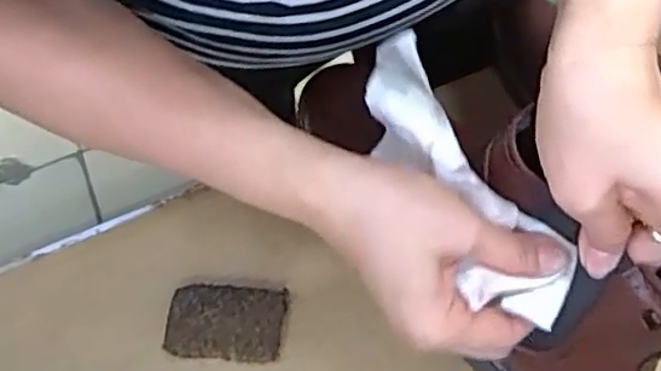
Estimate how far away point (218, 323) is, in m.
0.431
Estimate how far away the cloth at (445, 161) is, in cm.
34.8
